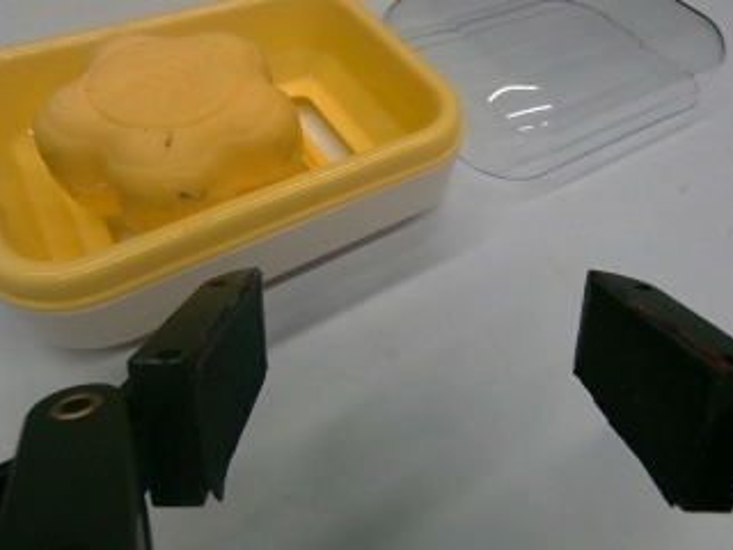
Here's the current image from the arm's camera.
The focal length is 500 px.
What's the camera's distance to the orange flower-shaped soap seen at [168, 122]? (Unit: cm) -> 11.7 cm
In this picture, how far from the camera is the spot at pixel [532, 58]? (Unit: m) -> 0.224 m
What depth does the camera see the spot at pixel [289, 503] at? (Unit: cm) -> 11.5 cm
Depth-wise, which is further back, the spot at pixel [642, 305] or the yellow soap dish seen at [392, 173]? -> the yellow soap dish seen at [392, 173]
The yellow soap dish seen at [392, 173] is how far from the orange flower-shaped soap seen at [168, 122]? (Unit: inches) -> 2.2 in
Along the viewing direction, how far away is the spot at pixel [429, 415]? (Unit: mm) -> 129 mm
